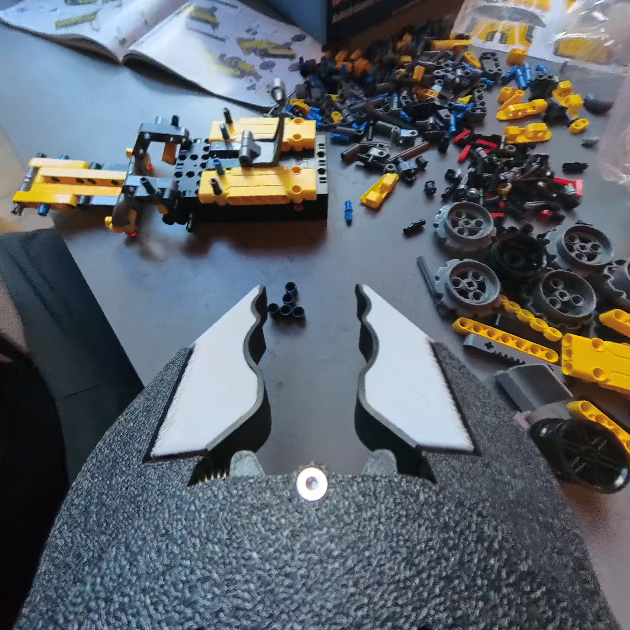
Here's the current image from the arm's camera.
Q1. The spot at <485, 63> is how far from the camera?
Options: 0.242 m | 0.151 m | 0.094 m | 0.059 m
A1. 0.242 m

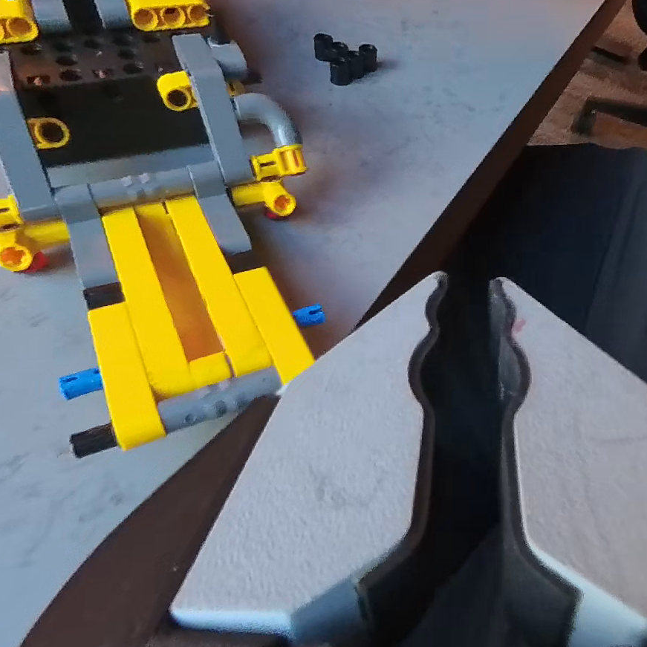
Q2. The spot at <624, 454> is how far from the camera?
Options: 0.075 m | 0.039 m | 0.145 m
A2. 0.075 m

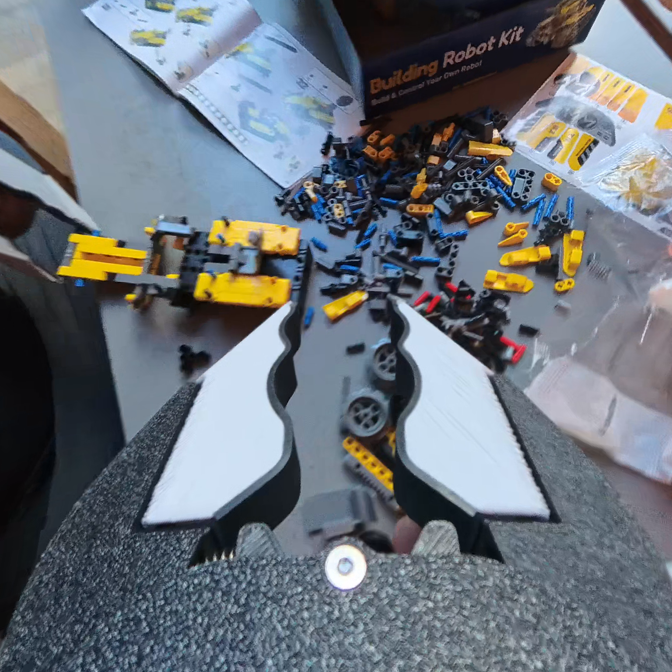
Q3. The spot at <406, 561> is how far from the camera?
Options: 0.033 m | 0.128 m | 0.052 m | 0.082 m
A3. 0.052 m

